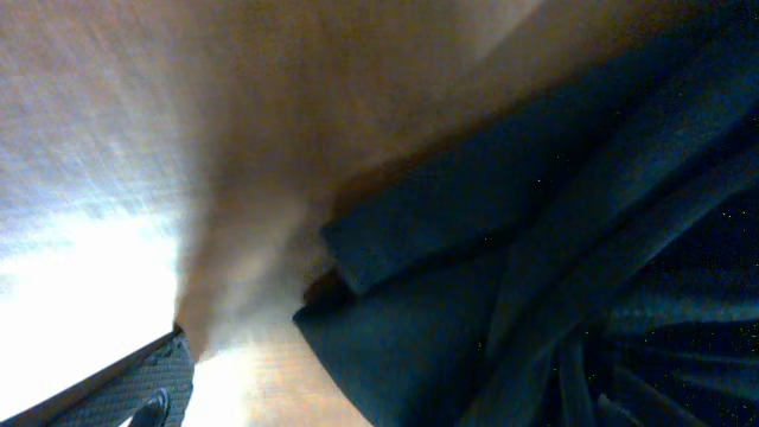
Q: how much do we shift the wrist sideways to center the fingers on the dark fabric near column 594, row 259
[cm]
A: 4.6 cm right
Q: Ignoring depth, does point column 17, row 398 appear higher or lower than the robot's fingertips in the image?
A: lower
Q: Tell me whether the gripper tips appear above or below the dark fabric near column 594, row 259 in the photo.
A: below
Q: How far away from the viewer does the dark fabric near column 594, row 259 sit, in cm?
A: 8.1 cm
